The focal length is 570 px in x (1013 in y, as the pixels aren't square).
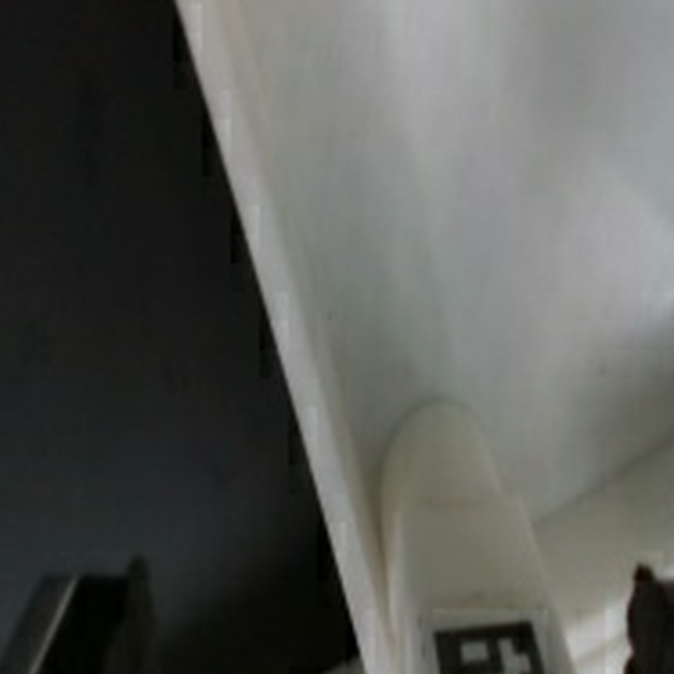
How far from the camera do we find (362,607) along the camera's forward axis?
5.69 inches

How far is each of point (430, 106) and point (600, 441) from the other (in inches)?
3.09

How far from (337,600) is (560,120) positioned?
10.2 cm

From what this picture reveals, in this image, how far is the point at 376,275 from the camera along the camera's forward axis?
0.15 metres

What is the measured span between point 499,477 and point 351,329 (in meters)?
0.05

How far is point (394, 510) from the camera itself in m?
0.15

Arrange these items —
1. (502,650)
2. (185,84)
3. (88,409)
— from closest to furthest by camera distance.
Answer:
(502,650), (185,84), (88,409)

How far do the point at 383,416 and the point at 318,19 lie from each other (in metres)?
0.06

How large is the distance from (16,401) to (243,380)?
2.40 inches

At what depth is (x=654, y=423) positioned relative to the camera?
16.7cm

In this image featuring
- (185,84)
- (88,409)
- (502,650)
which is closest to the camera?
(502,650)

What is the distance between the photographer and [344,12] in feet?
0.44

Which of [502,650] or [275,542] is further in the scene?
[275,542]

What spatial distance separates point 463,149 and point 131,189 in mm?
84

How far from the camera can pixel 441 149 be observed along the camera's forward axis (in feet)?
0.47

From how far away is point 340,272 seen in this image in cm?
15.1

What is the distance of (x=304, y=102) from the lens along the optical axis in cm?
13.9

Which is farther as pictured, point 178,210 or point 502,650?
point 178,210

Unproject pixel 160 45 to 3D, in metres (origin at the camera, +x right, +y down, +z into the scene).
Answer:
(-0.042, -0.039, 0.136)

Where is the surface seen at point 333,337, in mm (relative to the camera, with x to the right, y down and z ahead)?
(-1, 0, 155)

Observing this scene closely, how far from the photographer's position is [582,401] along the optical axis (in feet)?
0.54

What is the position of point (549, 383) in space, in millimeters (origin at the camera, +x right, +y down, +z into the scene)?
(61, 8, 162)

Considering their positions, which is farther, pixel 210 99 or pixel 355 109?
pixel 355 109
